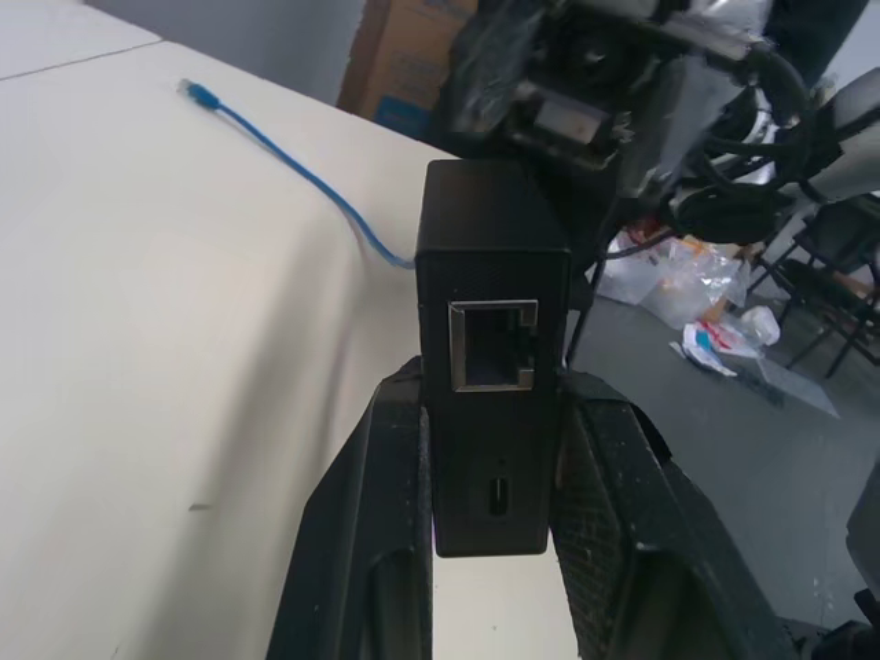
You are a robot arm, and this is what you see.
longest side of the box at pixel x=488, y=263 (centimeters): 7.7
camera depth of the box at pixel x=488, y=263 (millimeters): 76
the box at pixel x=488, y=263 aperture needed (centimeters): 2.0
